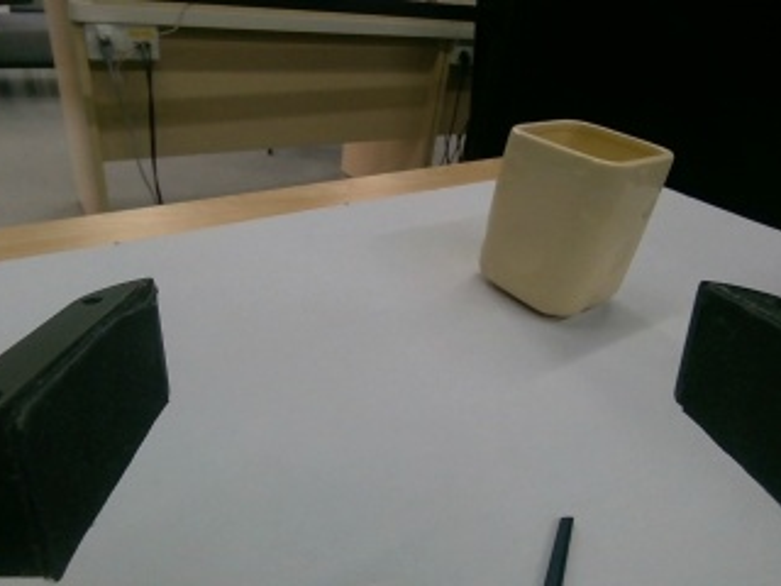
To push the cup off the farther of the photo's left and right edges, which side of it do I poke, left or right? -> Right.
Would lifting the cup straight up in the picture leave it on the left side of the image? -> No.
